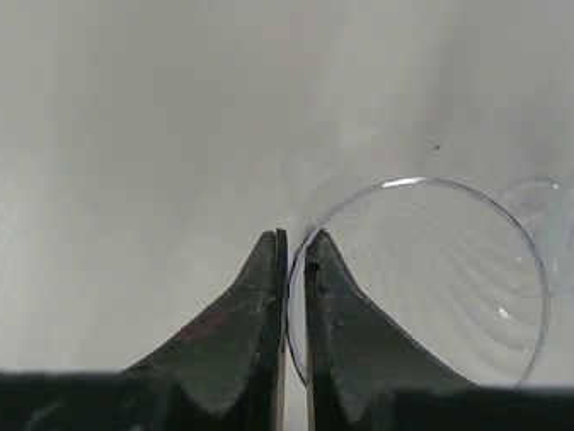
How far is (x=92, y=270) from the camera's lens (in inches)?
16.17

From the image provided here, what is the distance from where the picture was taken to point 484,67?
39.5cm

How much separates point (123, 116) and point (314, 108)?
4.61 inches

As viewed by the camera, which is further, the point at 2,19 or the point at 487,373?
the point at 2,19

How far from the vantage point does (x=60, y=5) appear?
41.3 centimetres

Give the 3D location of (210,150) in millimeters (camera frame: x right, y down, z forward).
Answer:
(-46, -40, 407)

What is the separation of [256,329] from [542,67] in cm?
35.7

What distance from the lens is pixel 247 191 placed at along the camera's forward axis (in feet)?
1.328

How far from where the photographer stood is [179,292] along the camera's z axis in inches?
16.03

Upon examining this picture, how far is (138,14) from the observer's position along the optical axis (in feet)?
1.345

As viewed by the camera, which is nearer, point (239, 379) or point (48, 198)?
point (239, 379)

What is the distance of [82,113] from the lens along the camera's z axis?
0.412 meters

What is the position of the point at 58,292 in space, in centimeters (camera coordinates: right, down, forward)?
(-13.7, 4.5, 41.2)

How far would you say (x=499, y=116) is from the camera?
39.5 cm

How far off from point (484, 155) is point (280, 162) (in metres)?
0.123

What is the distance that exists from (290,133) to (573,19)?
0.187 m

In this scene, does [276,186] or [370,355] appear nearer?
[370,355]

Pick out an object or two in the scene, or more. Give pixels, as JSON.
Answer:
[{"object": "ribbed loose glass", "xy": [445, 285]}]
